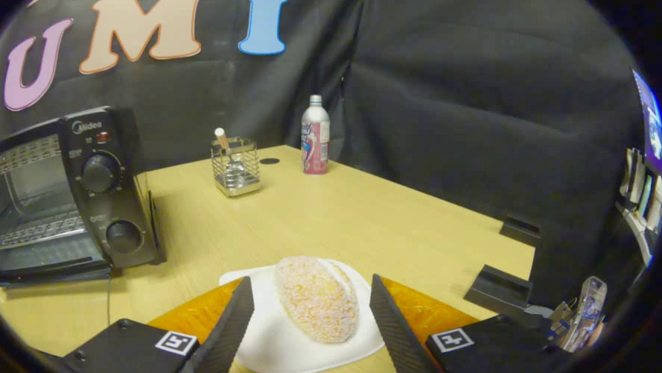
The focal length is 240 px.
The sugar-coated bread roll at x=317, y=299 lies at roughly 17 cm from the camera.
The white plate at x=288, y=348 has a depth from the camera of 14 cm.
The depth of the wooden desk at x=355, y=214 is 37 cm.
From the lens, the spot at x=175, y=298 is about 19 cm away.
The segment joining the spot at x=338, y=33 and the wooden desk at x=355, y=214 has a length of 85 cm.
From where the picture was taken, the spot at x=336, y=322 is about 16 cm away.
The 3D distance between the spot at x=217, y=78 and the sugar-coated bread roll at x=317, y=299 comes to 70 cm.
